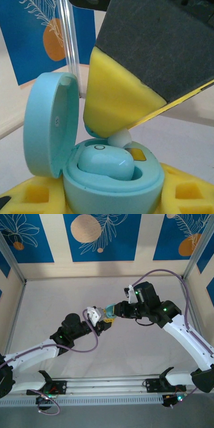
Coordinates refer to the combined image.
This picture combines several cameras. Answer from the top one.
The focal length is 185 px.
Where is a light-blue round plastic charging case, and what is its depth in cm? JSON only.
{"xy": [101, 194], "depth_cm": 5.5}
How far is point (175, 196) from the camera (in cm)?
6.6
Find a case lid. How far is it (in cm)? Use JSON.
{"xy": [47, 123], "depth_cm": 5.2}
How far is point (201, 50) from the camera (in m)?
0.061
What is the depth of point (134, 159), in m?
0.078
